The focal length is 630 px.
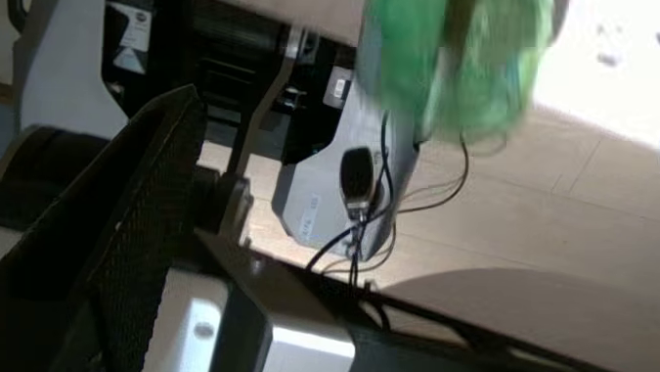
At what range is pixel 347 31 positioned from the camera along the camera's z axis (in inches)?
9.47

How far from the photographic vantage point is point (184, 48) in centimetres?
94.2

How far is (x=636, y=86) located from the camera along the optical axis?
0.24m

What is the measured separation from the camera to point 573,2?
223 mm

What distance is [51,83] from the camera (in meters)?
0.99

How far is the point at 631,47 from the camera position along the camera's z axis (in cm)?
23.0

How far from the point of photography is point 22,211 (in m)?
0.41
